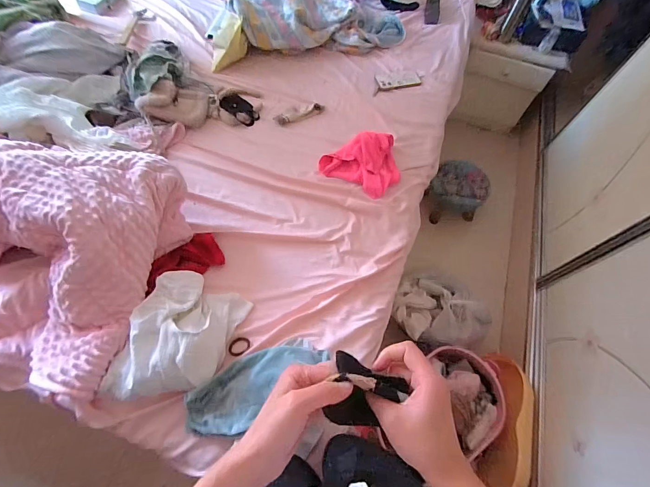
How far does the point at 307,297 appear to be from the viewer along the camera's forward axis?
0.805 metres

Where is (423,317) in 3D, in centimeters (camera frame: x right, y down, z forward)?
(35.0, 25.8, 116.2)

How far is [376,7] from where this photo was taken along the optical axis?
55.75 inches

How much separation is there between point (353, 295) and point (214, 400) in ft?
1.215

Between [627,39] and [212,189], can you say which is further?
[627,39]

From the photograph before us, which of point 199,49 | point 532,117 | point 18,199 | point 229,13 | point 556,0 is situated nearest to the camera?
point 18,199

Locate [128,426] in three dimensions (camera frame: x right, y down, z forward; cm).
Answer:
(-37.0, 34.5, 64.0)

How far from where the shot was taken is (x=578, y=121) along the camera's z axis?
1313 mm

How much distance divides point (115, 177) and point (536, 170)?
175.9 cm

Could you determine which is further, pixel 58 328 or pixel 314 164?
pixel 314 164

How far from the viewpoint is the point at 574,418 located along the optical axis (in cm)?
90.4

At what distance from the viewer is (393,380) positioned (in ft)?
1.069

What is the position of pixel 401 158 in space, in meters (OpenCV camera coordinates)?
(0.244, -0.273, 1.028)

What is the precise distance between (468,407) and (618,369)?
16.52 inches

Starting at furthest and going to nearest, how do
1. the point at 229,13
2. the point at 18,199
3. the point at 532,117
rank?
1. the point at 532,117
2. the point at 229,13
3. the point at 18,199

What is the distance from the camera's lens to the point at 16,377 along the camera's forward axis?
0.702 m

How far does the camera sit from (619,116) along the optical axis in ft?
3.502

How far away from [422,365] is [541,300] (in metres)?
1.150

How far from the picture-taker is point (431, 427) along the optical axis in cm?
29.9

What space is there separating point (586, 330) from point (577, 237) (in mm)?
347

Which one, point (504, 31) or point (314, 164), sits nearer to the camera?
point (314, 164)

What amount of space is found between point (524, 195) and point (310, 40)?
1.244 m

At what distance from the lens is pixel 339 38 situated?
1267 millimetres
